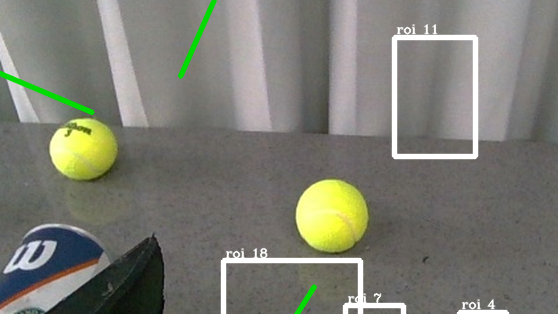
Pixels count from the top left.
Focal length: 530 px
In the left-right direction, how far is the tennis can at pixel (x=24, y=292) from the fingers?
217 mm left

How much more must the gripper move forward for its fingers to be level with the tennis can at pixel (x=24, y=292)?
178 mm

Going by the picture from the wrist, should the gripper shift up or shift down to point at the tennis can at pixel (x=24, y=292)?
down

